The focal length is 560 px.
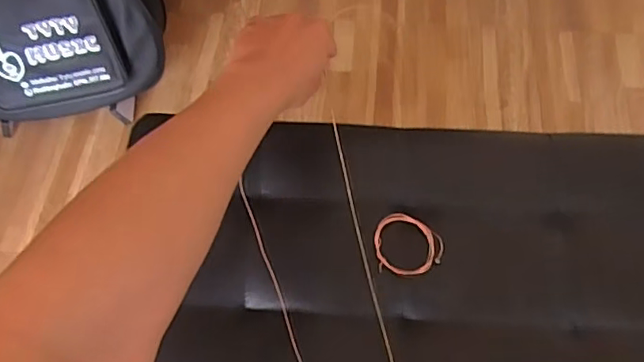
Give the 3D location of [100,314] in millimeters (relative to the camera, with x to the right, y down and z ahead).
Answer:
(-94, 57, 238)

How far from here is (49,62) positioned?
1051mm

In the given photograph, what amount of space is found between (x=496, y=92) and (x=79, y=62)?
0.879 m

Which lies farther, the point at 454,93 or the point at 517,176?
the point at 454,93

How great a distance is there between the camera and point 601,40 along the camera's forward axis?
1346 millimetres

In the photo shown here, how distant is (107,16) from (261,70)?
0.725 m

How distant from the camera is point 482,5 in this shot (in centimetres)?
141.9

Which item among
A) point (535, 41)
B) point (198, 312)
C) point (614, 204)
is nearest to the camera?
point (198, 312)

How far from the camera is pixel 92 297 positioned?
0.237m

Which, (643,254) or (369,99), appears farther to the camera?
(369,99)

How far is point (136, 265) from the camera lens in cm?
26.5

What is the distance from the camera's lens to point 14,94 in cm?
108.4

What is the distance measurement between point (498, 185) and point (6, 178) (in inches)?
41.97

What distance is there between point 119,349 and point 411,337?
0.977 ft

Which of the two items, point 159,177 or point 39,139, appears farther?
point 39,139

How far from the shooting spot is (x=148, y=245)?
0.275 m

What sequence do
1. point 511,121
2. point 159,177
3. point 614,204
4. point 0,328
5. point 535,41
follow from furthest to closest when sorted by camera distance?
1. point 535,41
2. point 511,121
3. point 614,204
4. point 159,177
5. point 0,328

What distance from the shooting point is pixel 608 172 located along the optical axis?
56.9 cm

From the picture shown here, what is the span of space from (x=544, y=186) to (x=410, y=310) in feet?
0.615

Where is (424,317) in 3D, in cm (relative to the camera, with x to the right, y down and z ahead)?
(9.0, 12.0, 49.4)

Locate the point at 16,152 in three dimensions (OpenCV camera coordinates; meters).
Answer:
(-0.660, -0.062, 1.214)

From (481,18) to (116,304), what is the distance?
1328 millimetres

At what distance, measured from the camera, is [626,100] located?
1.255 metres
